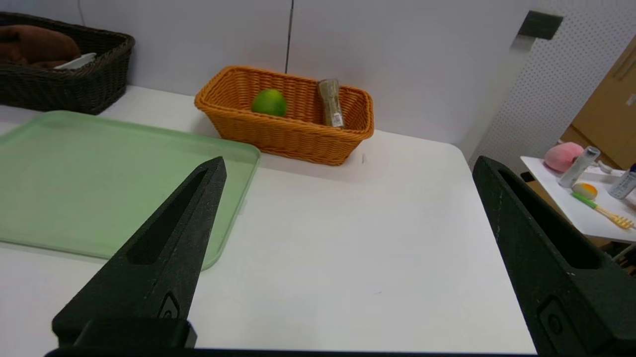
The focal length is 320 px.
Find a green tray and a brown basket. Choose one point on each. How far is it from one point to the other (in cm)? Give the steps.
Green tray: at (93, 169), depth ≈ 47.6 cm
Brown basket: at (292, 137), depth ≈ 53.3 cm
Offset across the image ≈ 29.6 cm
Depth offset = 53.3 − 47.6 = 5.7 cm
Distance = √(offset across the image² + depth offset²) = √(29.6² + 5.7²) = 30.1 cm
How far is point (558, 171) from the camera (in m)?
1.21
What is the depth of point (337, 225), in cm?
46.6
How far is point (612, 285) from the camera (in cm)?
7.3
